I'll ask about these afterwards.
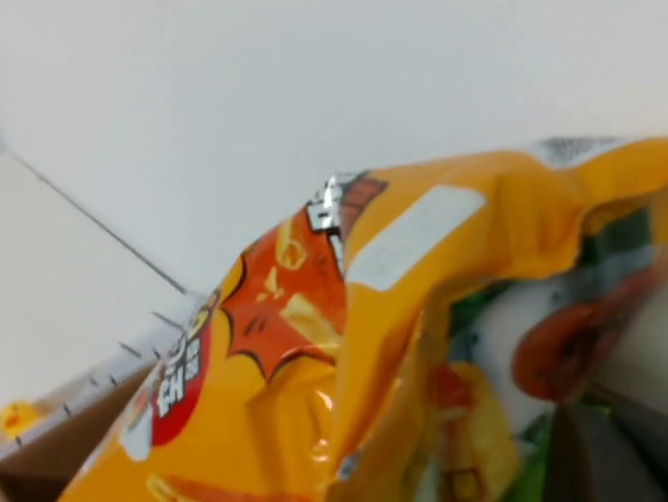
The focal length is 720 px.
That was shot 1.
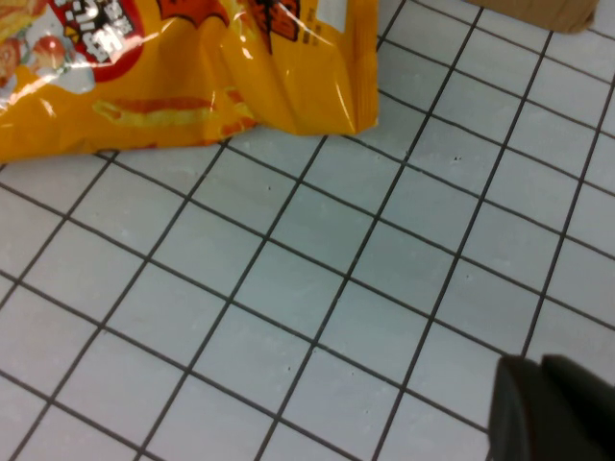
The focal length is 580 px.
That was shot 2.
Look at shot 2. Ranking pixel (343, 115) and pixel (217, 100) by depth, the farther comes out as pixel (217, 100).
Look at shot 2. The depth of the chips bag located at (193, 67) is 288mm.
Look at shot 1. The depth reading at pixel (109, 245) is 749mm.
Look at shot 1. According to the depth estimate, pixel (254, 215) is 489mm from the camera.
